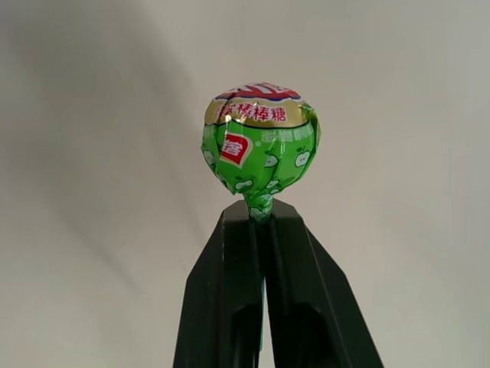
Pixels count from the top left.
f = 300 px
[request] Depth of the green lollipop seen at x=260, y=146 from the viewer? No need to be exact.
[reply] Around 0.07 metres.
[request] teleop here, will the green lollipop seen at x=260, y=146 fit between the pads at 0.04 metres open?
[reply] Yes.
